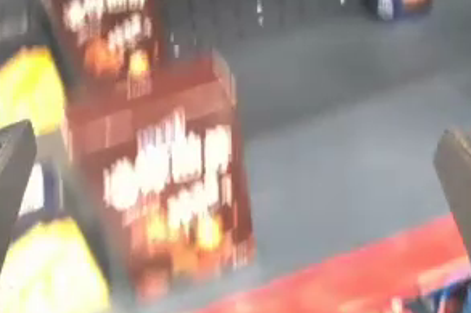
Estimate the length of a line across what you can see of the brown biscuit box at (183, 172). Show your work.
Actual size ≈ 7.6 cm
Endpoints: (100, 203), (241, 152)
Size in the image = √((241 - 100)² + (203 - 152)²) = 150 px
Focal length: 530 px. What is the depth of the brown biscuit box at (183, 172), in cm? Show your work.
Depth = focal length × actual size / size in the image = 530 × 7.6 / 150 = 26.9 cm
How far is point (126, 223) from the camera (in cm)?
28.2
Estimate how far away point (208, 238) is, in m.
0.311
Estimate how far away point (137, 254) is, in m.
0.303
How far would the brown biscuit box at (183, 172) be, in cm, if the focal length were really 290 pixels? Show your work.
Depth = focal length × actual size / size in the image = 290 × 7.6 / 150 = 14.7 cm
